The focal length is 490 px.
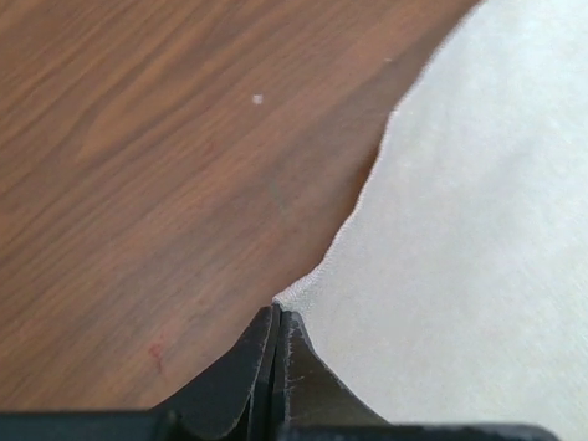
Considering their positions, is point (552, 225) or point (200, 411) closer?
point (200, 411)

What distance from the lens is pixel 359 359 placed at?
30.4 cm

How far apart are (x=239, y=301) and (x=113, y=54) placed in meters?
0.180

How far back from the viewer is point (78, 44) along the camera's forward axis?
322 millimetres

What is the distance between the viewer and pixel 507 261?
1.003 ft

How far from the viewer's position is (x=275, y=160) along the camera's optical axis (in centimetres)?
31.5

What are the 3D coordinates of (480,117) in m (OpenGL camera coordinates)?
(0.121, 0.067, -0.313)

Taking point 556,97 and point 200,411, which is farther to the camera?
point 556,97

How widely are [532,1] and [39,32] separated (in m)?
0.323

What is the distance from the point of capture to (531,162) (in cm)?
31.0

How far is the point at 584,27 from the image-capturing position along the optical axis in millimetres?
316

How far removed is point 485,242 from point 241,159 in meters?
0.165

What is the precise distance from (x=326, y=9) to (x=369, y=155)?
0.101 metres

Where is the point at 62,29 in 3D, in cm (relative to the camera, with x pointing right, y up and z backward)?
(-15.0, 12.4, -32.2)

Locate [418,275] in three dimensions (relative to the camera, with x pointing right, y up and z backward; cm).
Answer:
(7.9, -3.5, -30.6)

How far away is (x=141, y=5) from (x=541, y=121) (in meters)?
0.272

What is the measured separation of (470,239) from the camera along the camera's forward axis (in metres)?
0.307

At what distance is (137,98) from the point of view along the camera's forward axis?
0.319 metres

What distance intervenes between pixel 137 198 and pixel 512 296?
24.9cm

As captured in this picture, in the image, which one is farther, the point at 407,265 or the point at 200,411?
the point at 407,265

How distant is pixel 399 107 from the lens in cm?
31.5
